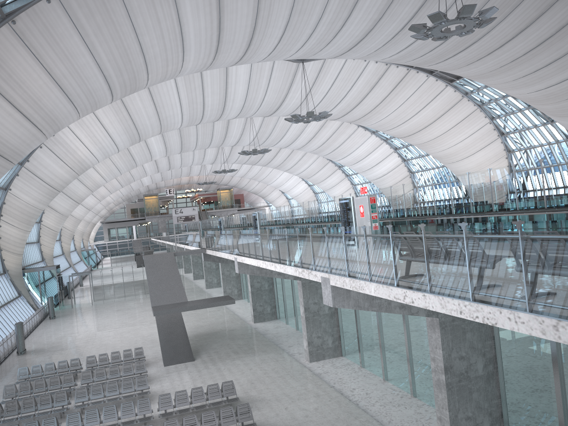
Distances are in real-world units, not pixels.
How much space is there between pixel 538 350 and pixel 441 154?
46.6m

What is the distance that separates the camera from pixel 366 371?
19649mm

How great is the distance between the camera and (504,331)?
1218 cm

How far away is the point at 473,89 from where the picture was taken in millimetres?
46284

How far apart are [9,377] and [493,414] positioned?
22.1 m

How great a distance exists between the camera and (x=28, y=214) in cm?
4057

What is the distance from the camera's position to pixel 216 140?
63.6m

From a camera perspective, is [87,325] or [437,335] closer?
[437,335]

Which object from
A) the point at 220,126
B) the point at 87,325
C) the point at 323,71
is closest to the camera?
the point at 87,325

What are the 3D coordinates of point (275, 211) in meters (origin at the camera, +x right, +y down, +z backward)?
(-0.59, -0.14, -36.18)

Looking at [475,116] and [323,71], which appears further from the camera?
[475,116]

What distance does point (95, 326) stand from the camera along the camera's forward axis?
35.2 m

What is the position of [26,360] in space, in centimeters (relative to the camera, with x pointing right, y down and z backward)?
(-1414, 811, -2699)

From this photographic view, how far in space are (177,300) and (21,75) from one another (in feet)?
39.7

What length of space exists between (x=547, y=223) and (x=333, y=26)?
2573 centimetres

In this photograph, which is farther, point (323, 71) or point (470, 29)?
point (323, 71)

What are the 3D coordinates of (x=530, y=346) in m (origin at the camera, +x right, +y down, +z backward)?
(5.72, 3.10, -11.42)

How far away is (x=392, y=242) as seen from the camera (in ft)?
27.4

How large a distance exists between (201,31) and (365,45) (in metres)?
11.9

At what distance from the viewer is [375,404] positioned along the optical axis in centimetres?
1628

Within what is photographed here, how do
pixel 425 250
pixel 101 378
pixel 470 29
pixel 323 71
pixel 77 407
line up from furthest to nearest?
1. pixel 323 71
2. pixel 470 29
3. pixel 101 378
4. pixel 77 407
5. pixel 425 250

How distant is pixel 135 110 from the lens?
131 ft

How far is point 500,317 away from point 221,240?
1866 centimetres
